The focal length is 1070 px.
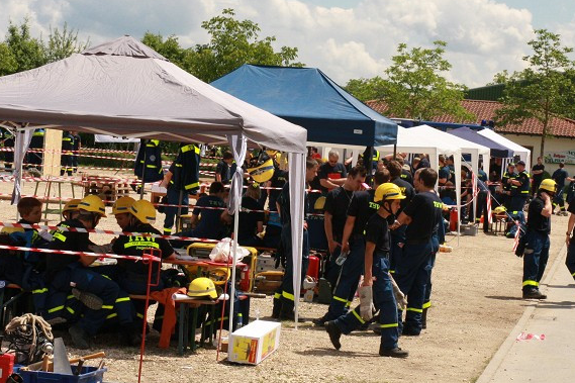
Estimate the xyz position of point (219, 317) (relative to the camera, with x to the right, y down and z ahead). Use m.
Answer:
(-0.68, 1.28, 10.80)

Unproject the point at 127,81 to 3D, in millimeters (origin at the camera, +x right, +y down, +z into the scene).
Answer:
(-1584, -1093, 10712)

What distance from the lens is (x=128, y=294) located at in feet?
33.4

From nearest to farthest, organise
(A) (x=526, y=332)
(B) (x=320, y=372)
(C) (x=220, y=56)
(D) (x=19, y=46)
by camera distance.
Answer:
1. (B) (x=320, y=372)
2. (A) (x=526, y=332)
3. (C) (x=220, y=56)
4. (D) (x=19, y=46)

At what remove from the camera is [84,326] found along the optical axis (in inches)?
391

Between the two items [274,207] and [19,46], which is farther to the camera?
[19,46]

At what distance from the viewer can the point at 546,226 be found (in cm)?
1514

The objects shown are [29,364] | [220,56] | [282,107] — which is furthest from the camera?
[220,56]

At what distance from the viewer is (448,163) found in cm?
2888

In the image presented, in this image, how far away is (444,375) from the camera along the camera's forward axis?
32.6ft

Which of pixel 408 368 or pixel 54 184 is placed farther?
pixel 54 184

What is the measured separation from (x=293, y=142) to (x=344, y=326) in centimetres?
196

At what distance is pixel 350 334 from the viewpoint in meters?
11.9

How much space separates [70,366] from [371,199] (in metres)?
4.31

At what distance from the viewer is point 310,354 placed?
1056 centimetres

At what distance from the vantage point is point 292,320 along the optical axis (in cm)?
1244

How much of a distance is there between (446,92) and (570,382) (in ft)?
184

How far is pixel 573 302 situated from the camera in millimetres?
15535

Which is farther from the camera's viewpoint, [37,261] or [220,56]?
[220,56]

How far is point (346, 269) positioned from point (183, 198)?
834 cm

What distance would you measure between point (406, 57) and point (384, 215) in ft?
181

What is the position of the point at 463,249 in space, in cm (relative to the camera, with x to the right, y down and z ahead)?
(390, 128, 2358)

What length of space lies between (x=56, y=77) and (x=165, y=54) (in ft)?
219
